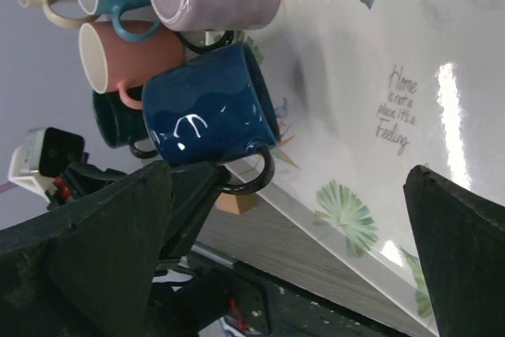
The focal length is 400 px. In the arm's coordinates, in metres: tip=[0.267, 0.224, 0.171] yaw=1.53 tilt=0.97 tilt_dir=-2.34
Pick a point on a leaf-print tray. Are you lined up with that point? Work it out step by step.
Leaf-print tray: at (473, 49)
Where the gripper would land if lowered straight down: (470, 105)
Error right in the image ≈ -0.001 m
Error up in the image ≈ 0.035 m
Image right, in the arm's axes = (cos(yaw), sin(yaw)) = (cos(1.53), sin(1.53)) = (0.041, 0.999)
Image up, in the arm's axes = (-sin(yaw), cos(yaw)) = (-0.999, 0.041)
Move = error right × image right + error up × image up = -0.001 × (0.041, 0.999) + 0.035 × (-0.999, 0.041) = (-0.035, 0.000) m
Target = tip + move = (0.267, 0.224) + (-0.035, 0.000) = (0.232, 0.224) m
Distance to move = √((-0.035)² + 0.000²) = 0.035 m
Lined up (within 0.02 m)? 0.035 ≥ 0.02, so no
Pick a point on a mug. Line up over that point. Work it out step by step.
Mug: at (209, 116)
Where the gripper would land if lowered straight down: (470, 105)
Error right in the image ≈ -0.135 m
Error up in the image ≈ -0.014 m
Image right, in the arm's axes = (cos(yaw), sin(yaw)) = (cos(1.53), sin(1.53)) = (0.041, 0.999)
Image up, in the arm's axes = (-sin(yaw), cos(yaw)) = (-0.999, 0.041)
Move = error right × image right + error up × image up = -0.135 × (0.041, 0.999) + (-0.014) × (-0.999, 0.041) = (0.008, -0.135) m
Target = tip + move = (0.267, 0.224) + (0.008, -0.135) = (0.275, 0.089) m
Distance to move = √(0.008² + (-0.135)²) = 0.135 m
Lined up before the move (within 0.02 m)? 0.135 ≥ 0.02, so no
